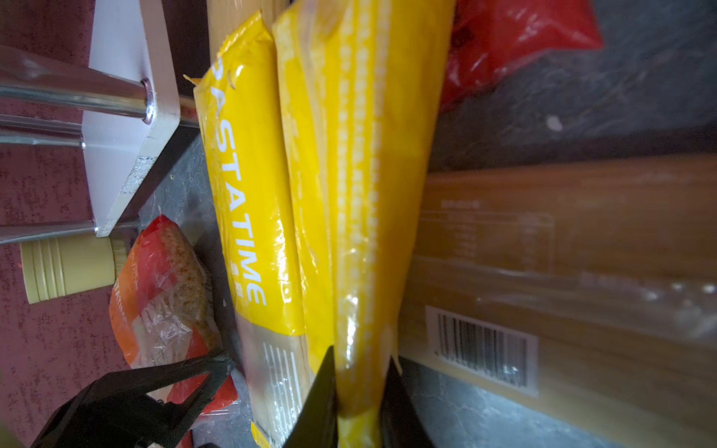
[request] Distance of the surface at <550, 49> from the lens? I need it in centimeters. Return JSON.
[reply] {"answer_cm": 7.8}
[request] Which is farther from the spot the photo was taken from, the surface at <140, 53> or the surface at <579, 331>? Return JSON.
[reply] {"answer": "surface at <140, 53>"}
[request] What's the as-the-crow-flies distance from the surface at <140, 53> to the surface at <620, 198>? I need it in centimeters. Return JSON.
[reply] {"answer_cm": 28.5}
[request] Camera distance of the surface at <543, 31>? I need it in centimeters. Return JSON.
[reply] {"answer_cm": 7.6}
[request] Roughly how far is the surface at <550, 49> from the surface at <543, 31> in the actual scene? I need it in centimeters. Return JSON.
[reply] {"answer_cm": 0.6}
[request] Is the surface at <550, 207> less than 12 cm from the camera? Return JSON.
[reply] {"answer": true}
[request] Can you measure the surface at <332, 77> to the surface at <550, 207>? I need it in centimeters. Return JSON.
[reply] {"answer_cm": 7.3}
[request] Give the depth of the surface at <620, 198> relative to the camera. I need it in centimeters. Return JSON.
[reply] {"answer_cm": 6.8}
